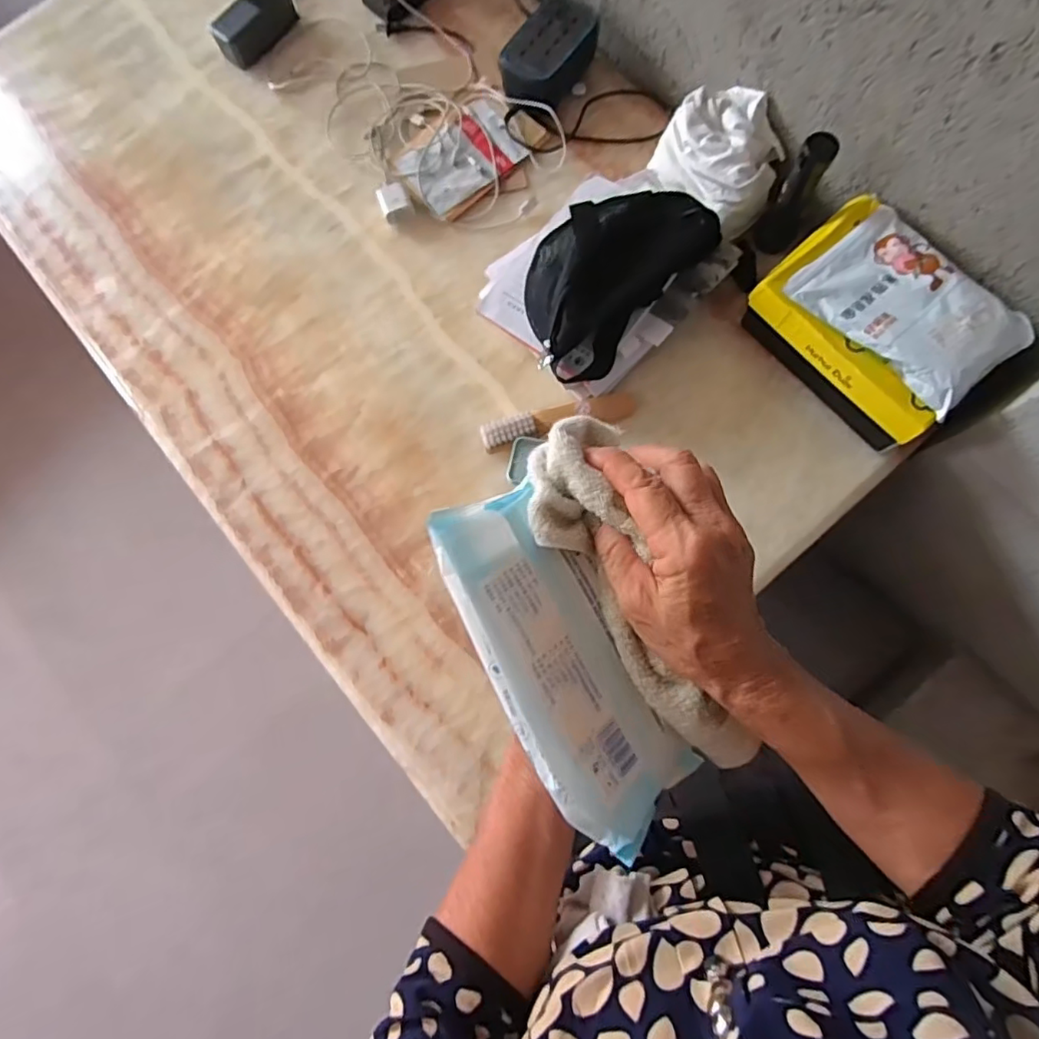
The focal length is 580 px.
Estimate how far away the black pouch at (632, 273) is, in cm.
73.7
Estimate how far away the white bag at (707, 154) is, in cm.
77.7
